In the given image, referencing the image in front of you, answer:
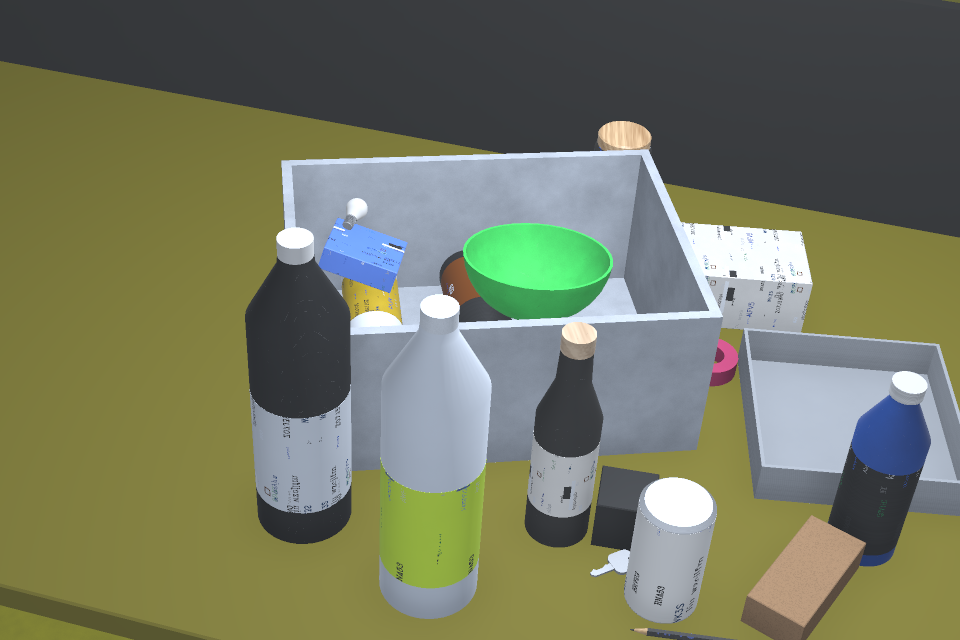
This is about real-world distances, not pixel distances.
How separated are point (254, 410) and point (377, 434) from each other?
16.2 cm

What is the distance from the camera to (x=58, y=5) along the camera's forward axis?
1.945m

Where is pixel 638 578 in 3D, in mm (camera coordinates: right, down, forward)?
(137, 224, 1214)

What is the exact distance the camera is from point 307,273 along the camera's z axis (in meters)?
1.137

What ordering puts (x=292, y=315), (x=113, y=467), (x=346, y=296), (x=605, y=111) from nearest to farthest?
(x=292, y=315), (x=113, y=467), (x=346, y=296), (x=605, y=111)

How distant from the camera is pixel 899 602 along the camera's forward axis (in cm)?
126.9

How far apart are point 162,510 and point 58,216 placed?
52.0 cm

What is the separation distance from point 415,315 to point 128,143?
0.514 m

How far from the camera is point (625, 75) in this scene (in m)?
1.782

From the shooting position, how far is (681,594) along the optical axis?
1.208 m

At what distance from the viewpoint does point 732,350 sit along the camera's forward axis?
1513 millimetres

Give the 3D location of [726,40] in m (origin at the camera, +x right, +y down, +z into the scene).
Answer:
(0.302, -0.342, 1.719)

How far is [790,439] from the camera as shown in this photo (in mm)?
1429

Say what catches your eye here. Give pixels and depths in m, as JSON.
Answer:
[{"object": "tray", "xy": [825, 405], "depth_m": 1.474}, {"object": "block", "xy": [618, 506], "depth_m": 1.271}]

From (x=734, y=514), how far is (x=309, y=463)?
416 mm

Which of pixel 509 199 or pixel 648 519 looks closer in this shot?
pixel 648 519

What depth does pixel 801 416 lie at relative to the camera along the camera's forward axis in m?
1.458

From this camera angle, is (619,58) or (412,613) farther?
(619,58)
